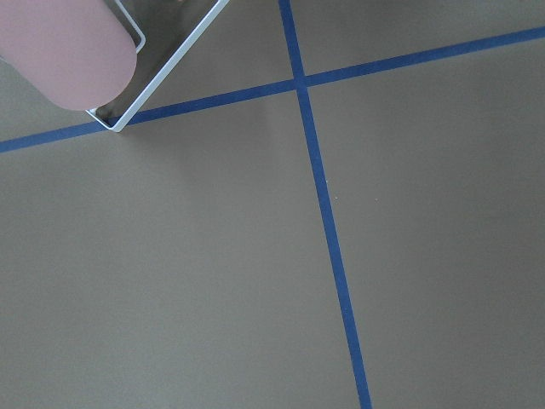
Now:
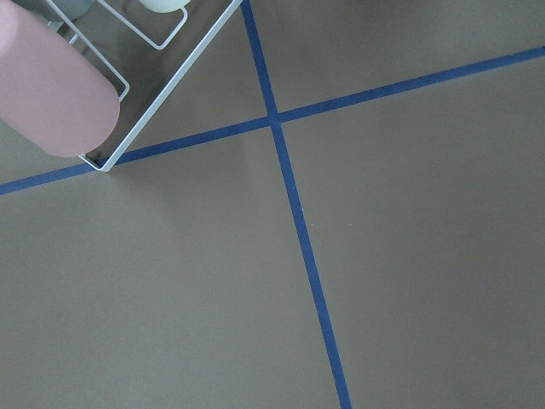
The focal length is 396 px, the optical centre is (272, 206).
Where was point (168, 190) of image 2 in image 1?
[183, 154]
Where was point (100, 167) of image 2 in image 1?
[110, 126]
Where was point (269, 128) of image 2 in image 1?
[295, 92]
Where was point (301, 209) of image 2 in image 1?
[325, 180]
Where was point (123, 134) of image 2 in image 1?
[137, 91]
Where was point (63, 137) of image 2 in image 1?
[75, 87]
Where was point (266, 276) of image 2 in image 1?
[284, 250]
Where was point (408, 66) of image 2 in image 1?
[447, 32]
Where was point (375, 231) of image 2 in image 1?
[403, 207]
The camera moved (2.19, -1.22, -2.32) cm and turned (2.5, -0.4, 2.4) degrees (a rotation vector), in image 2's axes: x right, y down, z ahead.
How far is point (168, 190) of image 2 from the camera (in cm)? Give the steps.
Match in image 1: (183, 154)
Lens distortion: small
Without the rotation = (183, 154) rotated by (-2.5, 0.4, -2.4) degrees = (185, 175)
Parallax in x = 185 - 168 = 17 px
Pixels from centre = 185 - 272 = -87 px
Depth = (focal length × move right - pixels from centre × move ahead) / parallax = (396 × 2.19 - (-87) × (-2.32)) / 17 = (867.24 - 201.84) / 17 = 665.4 / 17 = 39.1 cm
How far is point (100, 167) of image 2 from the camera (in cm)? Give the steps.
Match in image 1: (110, 126)
Lens distortion: small
Without the rotation = (110, 126) rotated by (-2.5, 0.4, -2.4) degrees = (112, 151)
Parallax in y = 151 - 167 = -16 px
Pixels from centre = 151 - 206 = -55 px
Depth = (focal length × move down - pixels from centre × move ahead) / parallax = (396 × (-1.22) - (-55) × (-2.32)) / (-16) = (-483.12 - 127.6) / (-16) = -610.72 / (-16) = 38.2 cm
